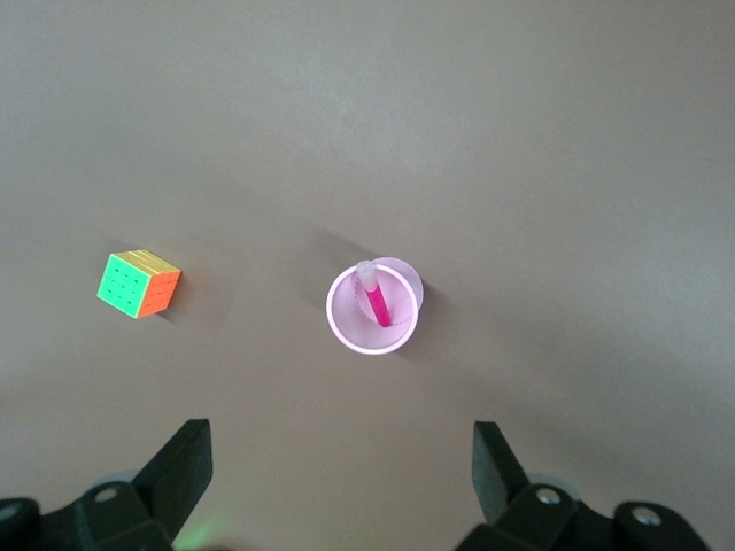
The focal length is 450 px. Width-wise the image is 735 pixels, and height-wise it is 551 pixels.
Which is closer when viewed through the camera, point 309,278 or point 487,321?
point 487,321

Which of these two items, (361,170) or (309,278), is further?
(309,278)

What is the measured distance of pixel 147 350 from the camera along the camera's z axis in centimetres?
60.5

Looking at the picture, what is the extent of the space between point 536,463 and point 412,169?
37.0 centimetres

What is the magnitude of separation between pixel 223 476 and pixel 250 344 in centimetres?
19.9

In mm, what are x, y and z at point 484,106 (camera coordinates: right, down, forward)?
(121, -185, 471)

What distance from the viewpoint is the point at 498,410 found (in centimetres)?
51.8

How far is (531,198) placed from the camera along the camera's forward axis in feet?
1.56

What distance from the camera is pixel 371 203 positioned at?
512 mm

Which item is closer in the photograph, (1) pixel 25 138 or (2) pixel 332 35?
(2) pixel 332 35

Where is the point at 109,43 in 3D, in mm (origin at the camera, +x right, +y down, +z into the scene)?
(-324, -295, 548)

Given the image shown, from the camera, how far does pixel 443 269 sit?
0.51 metres

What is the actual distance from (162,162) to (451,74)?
1.202ft

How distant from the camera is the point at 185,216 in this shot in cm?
56.3

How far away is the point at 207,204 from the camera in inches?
21.82

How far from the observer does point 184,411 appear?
1.994ft

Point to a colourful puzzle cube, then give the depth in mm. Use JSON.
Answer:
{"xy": [139, 284], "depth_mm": 524}

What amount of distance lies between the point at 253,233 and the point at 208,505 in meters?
0.39
